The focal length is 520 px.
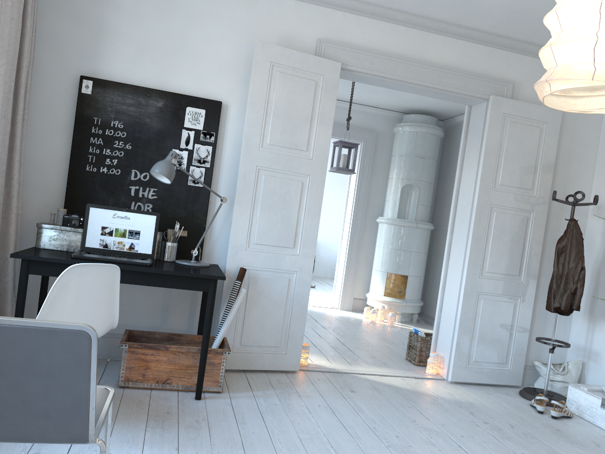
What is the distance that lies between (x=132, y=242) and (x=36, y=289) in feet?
2.75

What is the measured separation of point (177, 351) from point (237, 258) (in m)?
0.80

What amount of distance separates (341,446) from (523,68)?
337 centimetres

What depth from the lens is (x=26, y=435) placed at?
1.44 m

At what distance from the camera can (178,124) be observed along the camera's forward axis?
3665 millimetres

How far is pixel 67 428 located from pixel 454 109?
621 cm

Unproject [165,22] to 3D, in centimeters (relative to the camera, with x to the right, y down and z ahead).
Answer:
(-96, -150, 366)

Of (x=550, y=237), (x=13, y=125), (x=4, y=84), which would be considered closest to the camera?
(x=4, y=84)

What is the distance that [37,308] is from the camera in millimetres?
3578

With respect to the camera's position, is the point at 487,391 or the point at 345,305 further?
the point at 345,305

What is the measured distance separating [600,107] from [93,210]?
2777 mm

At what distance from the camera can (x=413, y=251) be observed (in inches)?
268

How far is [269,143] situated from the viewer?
147 inches

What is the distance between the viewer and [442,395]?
3.92 metres

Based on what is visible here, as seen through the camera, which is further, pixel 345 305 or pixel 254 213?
pixel 345 305

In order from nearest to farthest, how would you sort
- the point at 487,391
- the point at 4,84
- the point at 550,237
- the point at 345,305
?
the point at 4,84 → the point at 487,391 → the point at 550,237 → the point at 345,305

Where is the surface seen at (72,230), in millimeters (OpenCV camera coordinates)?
(-1424, -40, 3250)

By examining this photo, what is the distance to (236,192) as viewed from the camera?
144 inches

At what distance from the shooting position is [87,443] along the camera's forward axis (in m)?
1.49

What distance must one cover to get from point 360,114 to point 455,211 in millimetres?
3044

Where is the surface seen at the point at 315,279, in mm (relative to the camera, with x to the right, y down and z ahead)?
(260, 875, 10742)

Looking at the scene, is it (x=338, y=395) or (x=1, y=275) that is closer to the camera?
(x=1, y=275)

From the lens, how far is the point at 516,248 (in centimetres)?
432
